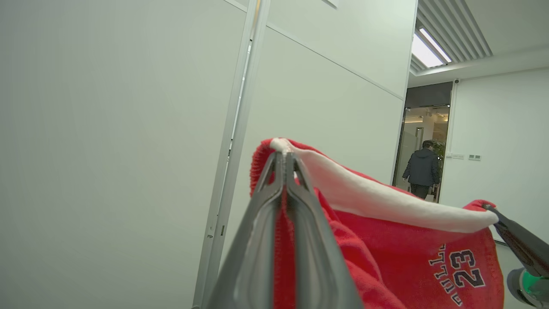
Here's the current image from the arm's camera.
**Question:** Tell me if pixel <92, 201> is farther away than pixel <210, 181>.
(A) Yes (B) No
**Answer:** (B) No

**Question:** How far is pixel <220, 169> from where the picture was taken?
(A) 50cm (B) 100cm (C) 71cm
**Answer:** (C) 71cm

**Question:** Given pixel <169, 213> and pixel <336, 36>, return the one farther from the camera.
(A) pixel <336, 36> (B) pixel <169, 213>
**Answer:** (A) pixel <336, 36>

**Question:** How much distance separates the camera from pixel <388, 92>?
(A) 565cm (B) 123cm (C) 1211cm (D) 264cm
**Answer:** (B) 123cm

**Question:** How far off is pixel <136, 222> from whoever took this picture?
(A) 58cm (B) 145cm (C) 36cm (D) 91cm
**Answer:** (A) 58cm

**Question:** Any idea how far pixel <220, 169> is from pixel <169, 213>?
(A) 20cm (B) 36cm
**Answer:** (A) 20cm

